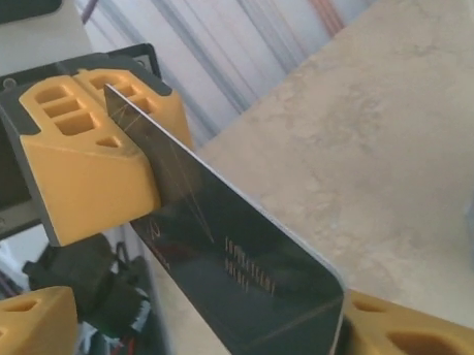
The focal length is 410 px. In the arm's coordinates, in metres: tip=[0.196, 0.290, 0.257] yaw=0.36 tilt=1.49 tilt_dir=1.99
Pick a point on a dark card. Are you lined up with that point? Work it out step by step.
Dark card: pixel (245, 276)
Spot straight below the gripper: (196, 306)
Gap right in the picture ≈ 0.019 m
Gap up in the picture ≈ -0.007 m, after correcting for the viewing angle (in raw pixels, the point is above the landing spot)
Picture right, in the arm's axes = (cos(yaw), sin(yaw)) = (cos(0.36), sin(0.36)) = (0.936, 0.352)
Picture up, in the arm's axes = (-sin(yaw), cos(yaw)) = (-0.352, 0.936)
Move = gap right × picture right + gap up × picture up = 0.019 × (0.936, 0.352) + (-0.007) × (-0.352, 0.936) = (0.020, 0.000) m
Target = tip + move = (0.196, 0.290) + (0.020, 0.000) = (0.216, 0.290) m
Length of the move = √(0.020² + 0.000²) = 0.02000 m
Lined up (within 0.02 m)? 0.02000 ≥ 0.02, so no
